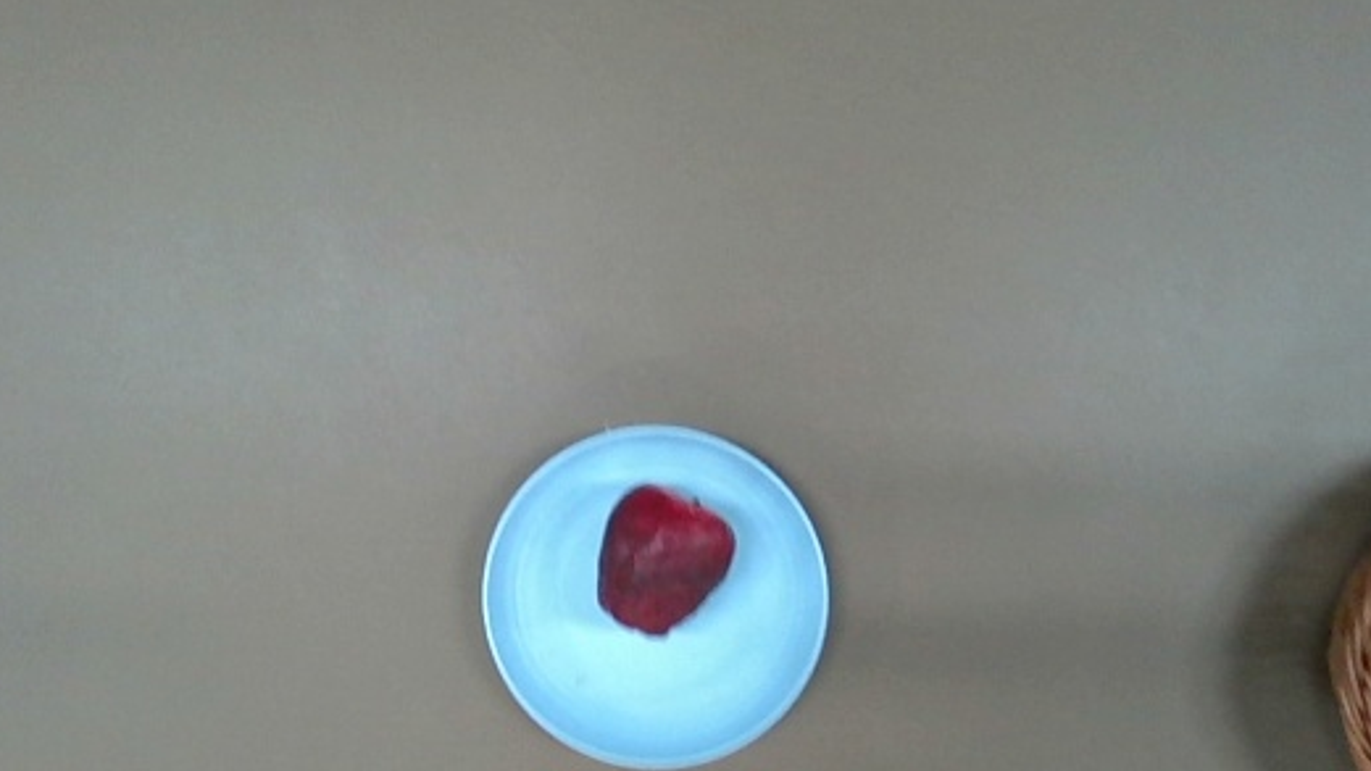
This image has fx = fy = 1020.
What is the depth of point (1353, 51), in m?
0.57
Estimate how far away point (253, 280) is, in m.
0.59
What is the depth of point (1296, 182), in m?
0.58
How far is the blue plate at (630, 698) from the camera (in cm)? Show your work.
Physical size ~ 19.9 cm
Edge pixels: (485, 597), (827, 597)
Size in the image = 827 - 485 = 342 px
Distance from the camera = focal length * physical size / size in the image = 1020 * 19.9 / 342 = 59.4 cm
